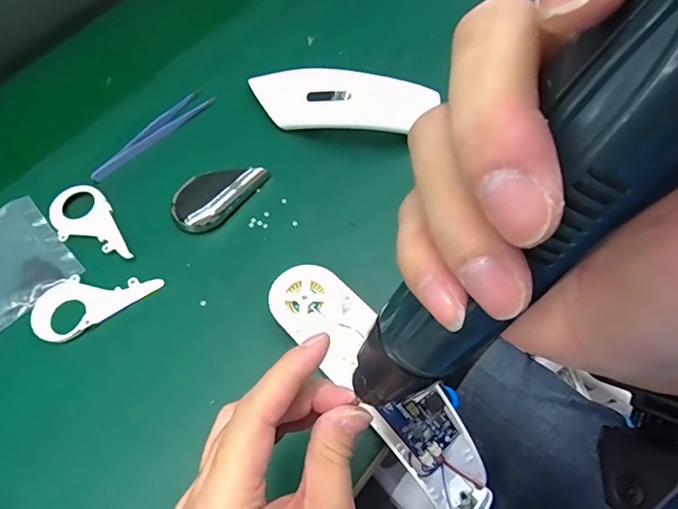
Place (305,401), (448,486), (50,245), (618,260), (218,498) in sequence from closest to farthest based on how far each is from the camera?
(618,260) < (218,498) < (305,401) < (448,486) < (50,245)

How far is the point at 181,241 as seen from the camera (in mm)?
379

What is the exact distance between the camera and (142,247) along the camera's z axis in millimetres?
374

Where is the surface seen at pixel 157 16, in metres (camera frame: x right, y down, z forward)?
(-0.200, -0.263, 0.516)

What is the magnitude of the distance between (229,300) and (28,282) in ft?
0.530

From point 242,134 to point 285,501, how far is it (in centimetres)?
31.7

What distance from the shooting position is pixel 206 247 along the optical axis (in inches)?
14.82

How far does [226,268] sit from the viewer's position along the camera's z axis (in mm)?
366

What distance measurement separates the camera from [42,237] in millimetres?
383

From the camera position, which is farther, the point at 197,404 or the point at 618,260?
the point at 197,404

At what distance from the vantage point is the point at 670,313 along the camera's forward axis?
116 mm

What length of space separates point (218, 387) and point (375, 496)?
17.0 cm

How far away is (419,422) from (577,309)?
181 mm

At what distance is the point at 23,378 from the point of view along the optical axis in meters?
0.334

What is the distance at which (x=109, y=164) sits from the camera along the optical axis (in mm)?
414

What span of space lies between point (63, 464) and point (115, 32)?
43.6cm

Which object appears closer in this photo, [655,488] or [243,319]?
[655,488]

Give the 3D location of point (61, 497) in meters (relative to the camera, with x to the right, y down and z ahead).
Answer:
(-0.178, 0.156, 0.299)

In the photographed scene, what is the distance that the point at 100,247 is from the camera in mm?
375

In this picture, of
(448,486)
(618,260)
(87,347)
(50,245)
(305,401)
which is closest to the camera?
(618,260)

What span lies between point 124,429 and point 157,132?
10.09 inches

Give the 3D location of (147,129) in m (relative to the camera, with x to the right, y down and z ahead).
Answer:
(-0.176, -0.115, 0.430)

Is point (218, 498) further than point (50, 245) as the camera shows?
No
